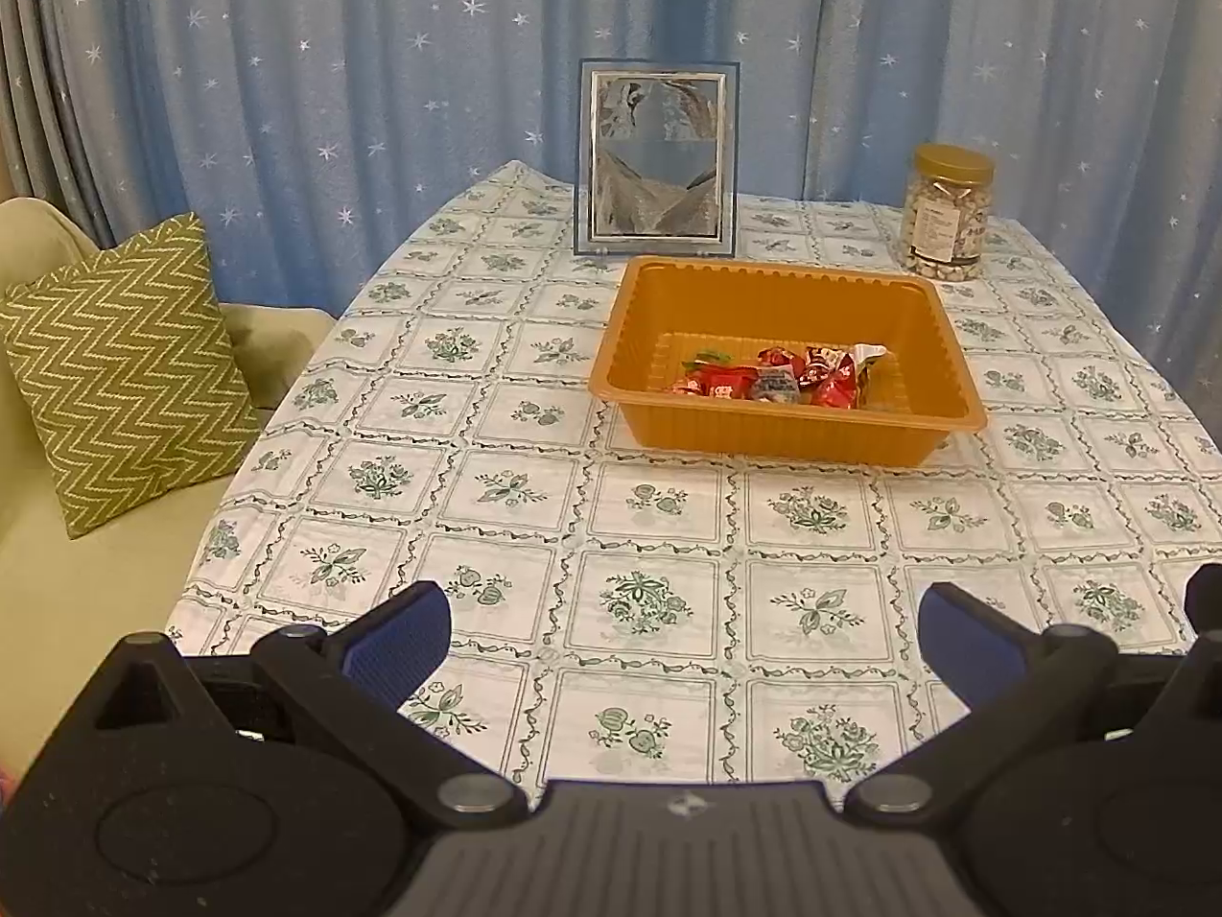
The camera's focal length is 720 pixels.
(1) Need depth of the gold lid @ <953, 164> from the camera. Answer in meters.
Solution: About 0.720m
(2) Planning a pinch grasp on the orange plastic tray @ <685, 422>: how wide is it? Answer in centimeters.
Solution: About 27.6cm
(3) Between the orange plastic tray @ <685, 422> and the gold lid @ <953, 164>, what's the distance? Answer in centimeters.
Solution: About 46.7cm
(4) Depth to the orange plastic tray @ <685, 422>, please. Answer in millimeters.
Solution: About 496mm
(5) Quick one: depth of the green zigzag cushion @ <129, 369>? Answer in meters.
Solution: About 0.810m
